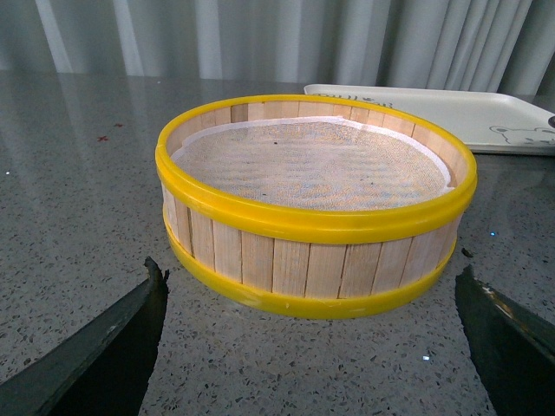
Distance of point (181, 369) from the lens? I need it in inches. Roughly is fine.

Its depth is about 6 inches.

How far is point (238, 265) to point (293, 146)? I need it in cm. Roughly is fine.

18 centimeters or so.

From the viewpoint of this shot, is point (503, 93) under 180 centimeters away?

yes

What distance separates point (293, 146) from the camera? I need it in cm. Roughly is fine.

Somewhere near 33 centimeters.

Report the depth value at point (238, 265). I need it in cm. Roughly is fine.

I'd say 19 centimeters.

